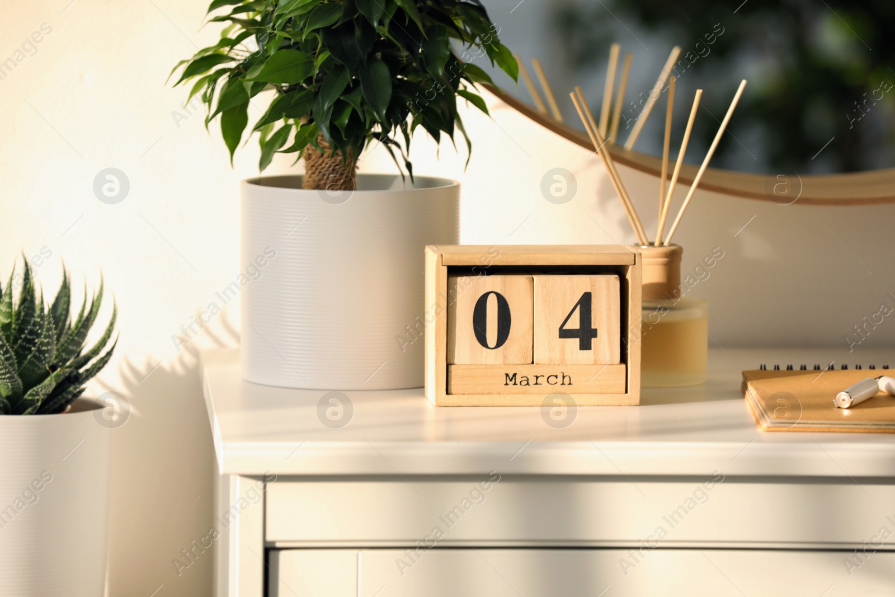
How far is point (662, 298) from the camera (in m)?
1.38
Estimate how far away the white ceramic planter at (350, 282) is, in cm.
135.3
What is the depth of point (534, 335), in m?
1.33
